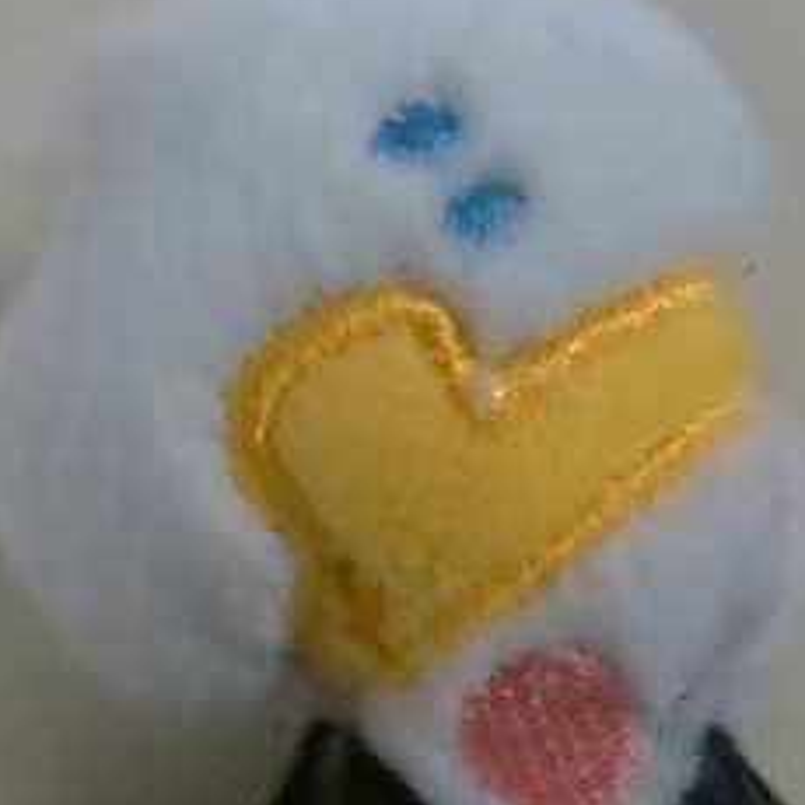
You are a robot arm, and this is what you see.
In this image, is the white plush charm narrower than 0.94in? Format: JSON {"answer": false}
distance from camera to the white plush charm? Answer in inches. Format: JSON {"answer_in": 2.9}
